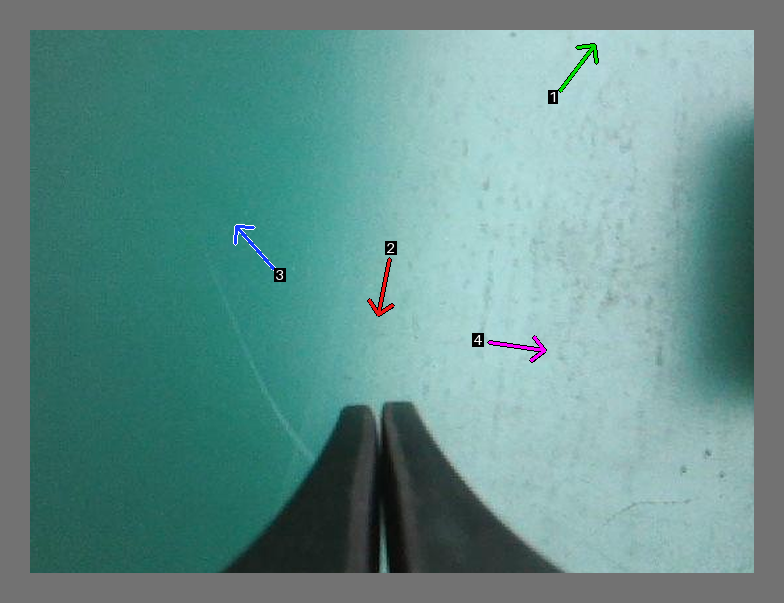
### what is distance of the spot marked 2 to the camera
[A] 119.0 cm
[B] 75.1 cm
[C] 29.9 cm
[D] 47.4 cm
C

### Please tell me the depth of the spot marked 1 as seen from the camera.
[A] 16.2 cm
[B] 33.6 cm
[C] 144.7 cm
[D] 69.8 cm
B

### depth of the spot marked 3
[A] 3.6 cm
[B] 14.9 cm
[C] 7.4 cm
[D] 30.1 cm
D

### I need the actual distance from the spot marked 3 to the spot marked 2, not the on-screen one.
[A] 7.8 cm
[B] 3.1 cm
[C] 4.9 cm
A

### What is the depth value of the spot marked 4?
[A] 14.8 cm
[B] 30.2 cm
B

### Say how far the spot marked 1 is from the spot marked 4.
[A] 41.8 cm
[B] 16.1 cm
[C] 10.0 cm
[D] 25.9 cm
B

